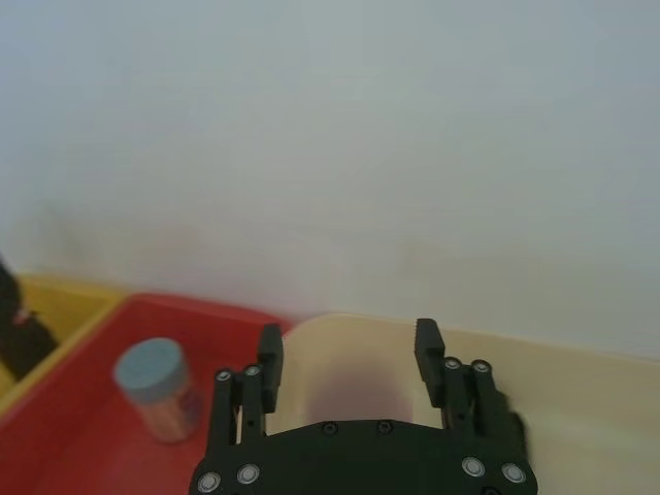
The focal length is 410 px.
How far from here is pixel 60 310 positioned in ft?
1.41

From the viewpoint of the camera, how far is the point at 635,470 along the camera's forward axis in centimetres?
29.5

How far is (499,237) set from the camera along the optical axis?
270mm

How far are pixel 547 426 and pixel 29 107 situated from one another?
1.783 feet

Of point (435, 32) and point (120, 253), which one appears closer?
point (435, 32)

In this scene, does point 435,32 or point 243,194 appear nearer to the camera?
point 435,32

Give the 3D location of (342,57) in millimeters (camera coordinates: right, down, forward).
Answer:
(7, -116, 245)

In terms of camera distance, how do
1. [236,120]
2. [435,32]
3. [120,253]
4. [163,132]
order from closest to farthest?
[435,32] → [236,120] → [163,132] → [120,253]

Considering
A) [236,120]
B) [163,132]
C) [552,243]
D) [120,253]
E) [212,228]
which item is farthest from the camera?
[120,253]

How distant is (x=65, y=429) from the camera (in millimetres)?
312

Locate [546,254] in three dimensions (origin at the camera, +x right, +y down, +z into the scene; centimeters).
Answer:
(13.9, 0.4, 26.3)

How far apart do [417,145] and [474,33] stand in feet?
0.23

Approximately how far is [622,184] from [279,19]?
22.0 centimetres

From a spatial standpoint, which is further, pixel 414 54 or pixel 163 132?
pixel 163 132

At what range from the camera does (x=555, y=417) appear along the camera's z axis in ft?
1.06

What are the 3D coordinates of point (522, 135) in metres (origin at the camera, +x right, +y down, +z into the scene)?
(0.107, -0.063, 0.226)

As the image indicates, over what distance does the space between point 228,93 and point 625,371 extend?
1.133 ft

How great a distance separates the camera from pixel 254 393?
0.459ft

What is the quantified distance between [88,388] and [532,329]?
0.36m

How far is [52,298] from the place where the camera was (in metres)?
0.43

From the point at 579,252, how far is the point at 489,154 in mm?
85

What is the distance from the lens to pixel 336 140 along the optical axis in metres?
0.28

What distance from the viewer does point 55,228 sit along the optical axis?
0.48 metres
